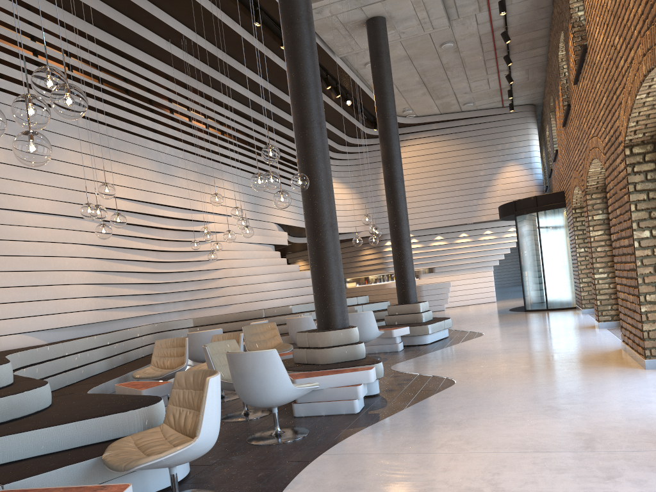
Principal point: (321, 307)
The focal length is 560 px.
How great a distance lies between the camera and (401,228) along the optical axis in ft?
34.3

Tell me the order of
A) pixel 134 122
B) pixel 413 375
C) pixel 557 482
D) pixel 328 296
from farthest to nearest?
1. pixel 134 122
2. pixel 413 375
3. pixel 328 296
4. pixel 557 482

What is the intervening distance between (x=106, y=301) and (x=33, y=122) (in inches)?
233

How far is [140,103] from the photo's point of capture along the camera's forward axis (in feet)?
30.0

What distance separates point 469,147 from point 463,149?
210mm

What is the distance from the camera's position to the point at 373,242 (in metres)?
9.36

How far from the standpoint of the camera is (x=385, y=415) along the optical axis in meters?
5.02

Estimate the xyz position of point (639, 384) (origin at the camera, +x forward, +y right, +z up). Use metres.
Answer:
(5.01, 2.82, -0.69)

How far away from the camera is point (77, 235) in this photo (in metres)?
7.56

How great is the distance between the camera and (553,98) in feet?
44.0

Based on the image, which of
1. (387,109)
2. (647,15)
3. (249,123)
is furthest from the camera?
(249,123)

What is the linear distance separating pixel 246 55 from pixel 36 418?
29.5 feet

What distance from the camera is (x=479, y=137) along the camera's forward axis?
17865mm

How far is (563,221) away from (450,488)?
11644mm

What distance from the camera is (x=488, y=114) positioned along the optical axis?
1764cm

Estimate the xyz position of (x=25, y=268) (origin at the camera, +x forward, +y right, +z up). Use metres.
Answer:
(6.68, -3.50, 0.45)

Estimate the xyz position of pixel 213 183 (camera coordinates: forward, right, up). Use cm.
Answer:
(1102, -210, 241)

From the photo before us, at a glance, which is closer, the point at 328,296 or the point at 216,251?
the point at 328,296

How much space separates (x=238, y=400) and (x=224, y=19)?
6.53 m

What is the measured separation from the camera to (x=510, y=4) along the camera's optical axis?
1080cm

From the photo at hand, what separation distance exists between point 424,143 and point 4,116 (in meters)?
16.7

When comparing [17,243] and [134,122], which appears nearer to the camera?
[17,243]

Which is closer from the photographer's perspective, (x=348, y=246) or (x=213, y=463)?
(x=213, y=463)
